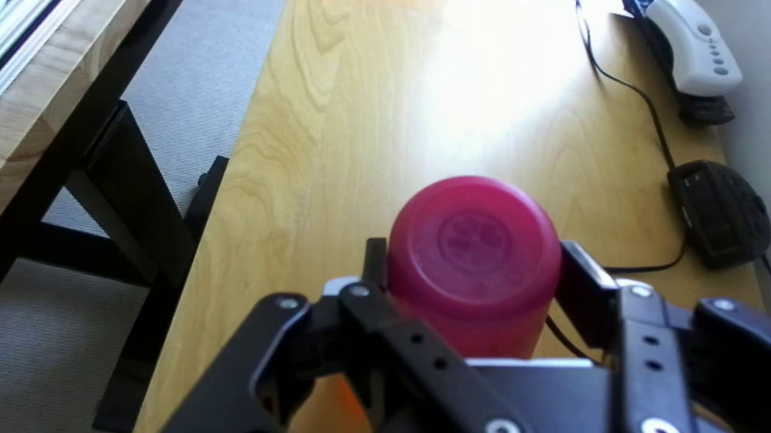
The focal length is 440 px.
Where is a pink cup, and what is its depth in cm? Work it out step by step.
Pixel: (472, 247)
Edge pixels: (389, 238), (554, 292)
Size in pixels = sqrt((554 - 389)**2 + (292 - 238)**2) = 174 px
True size ~ 5.8 cm
Distance = focal length * true size / size in pixels = 440 * 5.8 / 174 = 14.7 cm
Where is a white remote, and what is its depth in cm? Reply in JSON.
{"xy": [692, 47], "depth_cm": 44.8}
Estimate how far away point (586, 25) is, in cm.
52.3
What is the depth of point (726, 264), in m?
0.380
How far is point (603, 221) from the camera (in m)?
0.405
